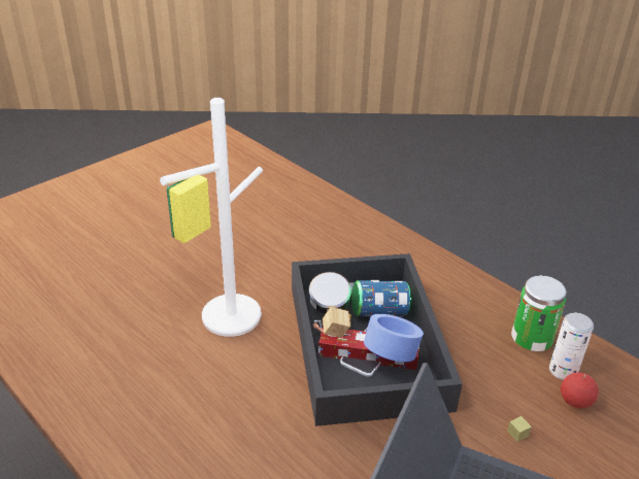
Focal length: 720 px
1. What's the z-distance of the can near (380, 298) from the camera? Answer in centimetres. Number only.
145
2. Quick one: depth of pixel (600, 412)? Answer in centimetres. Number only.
131
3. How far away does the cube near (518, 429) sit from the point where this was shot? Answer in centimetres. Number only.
125
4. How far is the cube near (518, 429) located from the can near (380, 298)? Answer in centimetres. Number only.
37
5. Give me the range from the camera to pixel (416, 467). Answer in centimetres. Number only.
109
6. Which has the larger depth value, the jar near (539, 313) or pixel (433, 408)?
jar near (539, 313)
